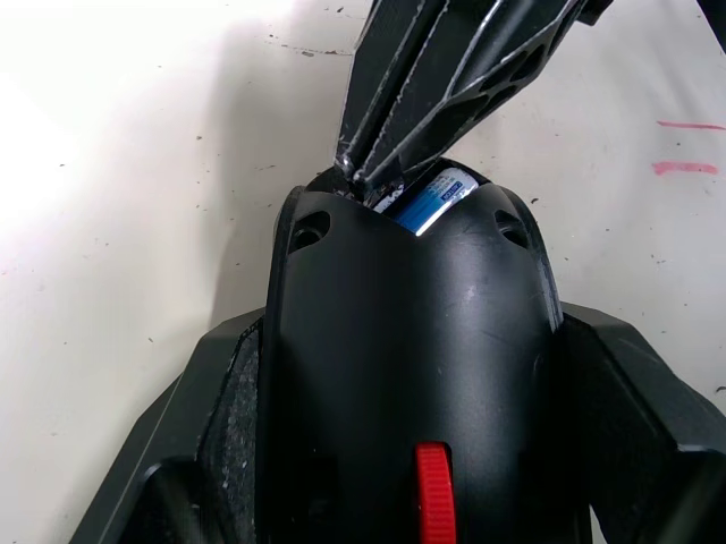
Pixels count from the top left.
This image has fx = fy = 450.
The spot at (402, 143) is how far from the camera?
Its depth is about 8.0 cm.
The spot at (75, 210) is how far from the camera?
Its depth is about 11.3 cm.
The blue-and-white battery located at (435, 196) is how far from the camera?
Its depth is about 8.8 cm.
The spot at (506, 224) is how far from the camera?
Its depth is about 9.3 cm.
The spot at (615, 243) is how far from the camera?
Its depth is about 12.5 cm.
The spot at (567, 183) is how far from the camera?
Its depth is about 13.4 cm.
